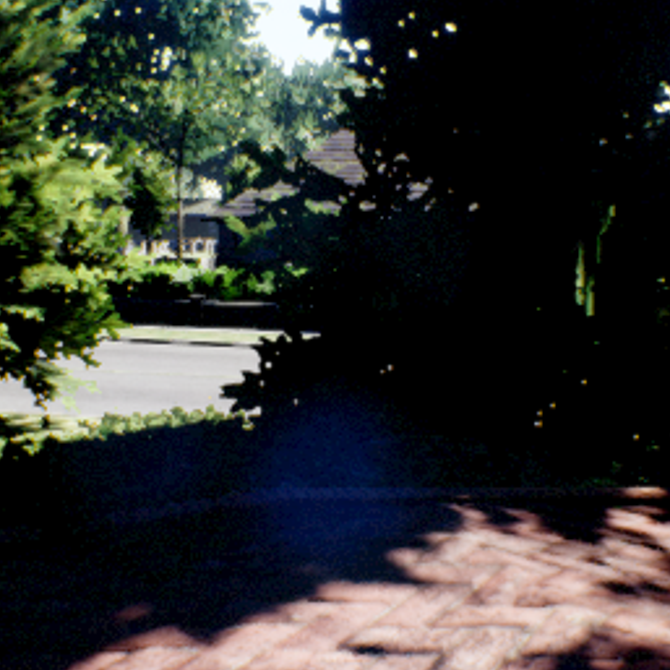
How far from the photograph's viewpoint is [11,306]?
7.53 metres

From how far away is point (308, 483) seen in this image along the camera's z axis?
499 cm

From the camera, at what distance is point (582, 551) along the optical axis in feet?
13.4

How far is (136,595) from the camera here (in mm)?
3291

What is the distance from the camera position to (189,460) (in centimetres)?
528

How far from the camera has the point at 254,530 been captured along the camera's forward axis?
4.05 meters

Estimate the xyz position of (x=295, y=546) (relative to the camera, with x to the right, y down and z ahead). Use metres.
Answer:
(-0.19, 0.98, 3.87)

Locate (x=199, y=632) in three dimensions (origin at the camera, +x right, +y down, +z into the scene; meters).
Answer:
(-0.50, 1.08, 3.02)

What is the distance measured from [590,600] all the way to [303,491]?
1625mm

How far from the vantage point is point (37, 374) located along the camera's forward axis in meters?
7.92

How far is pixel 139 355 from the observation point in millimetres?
19934

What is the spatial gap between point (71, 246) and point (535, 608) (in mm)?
6213

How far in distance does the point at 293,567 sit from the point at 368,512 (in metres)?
0.83

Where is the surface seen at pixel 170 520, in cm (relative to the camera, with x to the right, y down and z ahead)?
(-80, 90, 399)

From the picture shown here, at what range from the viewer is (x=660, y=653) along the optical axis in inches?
119
